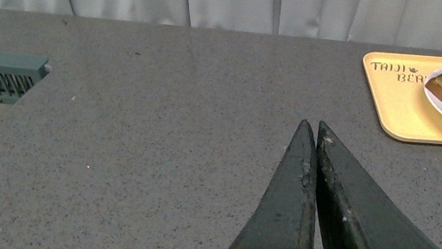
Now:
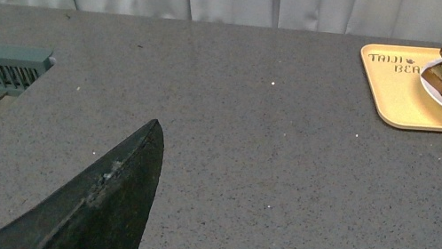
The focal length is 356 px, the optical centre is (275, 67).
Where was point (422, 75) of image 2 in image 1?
[425, 85]
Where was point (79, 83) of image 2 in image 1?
[74, 92]
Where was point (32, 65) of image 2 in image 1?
[27, 73]
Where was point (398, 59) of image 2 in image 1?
[401, 67]
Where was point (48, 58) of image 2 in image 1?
[43, 65]
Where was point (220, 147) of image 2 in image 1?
[218, 160]
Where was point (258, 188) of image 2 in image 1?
[257, 205]
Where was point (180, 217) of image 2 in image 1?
[176, 236]
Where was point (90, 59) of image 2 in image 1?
[87, 66]
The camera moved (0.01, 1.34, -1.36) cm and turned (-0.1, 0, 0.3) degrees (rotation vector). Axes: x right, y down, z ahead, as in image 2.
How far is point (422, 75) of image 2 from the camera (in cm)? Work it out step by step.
In image 1: (425, 85)
Lens distortion: small
With the camera's turn undone = (425, 85) rotated by (0.1, 0, -0.3) degrees = (425, 84)
Parallax in y = 84 - 75 = 9 px, too small to triangulate
Estimated depth ≈ 56.4 cm
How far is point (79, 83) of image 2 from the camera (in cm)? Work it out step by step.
In image 1: (74, 92)
Lens distortion: small
With the camera's turn undone = (74, 92) rotated by (0.1, 0, -0.3) degrees = (74, 92)
Parallax in y = 92 - 83 = 9 px, too small to triangulate
Estimated depth ≈ 55.6 cm
